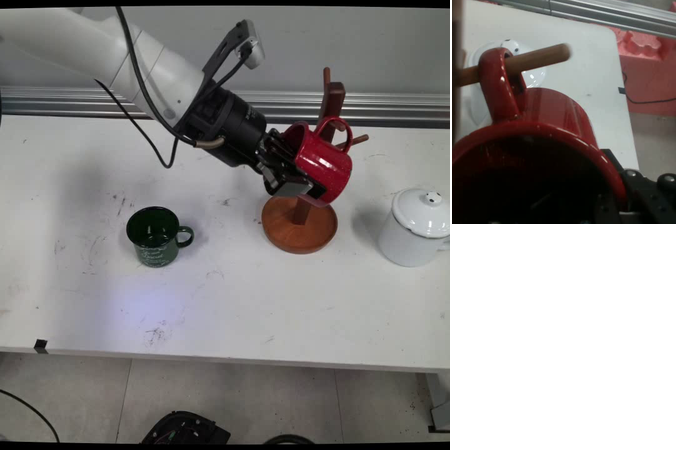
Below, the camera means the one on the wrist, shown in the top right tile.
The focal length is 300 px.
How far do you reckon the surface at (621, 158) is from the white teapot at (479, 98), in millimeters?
Best guess: 252 mm.
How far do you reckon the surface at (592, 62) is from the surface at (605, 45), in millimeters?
Best guess: 81 mm.
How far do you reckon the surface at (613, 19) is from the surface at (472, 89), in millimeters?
Best guess: 658 mm.
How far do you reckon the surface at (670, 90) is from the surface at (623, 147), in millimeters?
Best guess: 902 mm.
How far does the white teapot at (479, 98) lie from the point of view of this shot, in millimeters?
It's roughly 419 mm from the lens.
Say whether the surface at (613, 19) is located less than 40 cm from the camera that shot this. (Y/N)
N
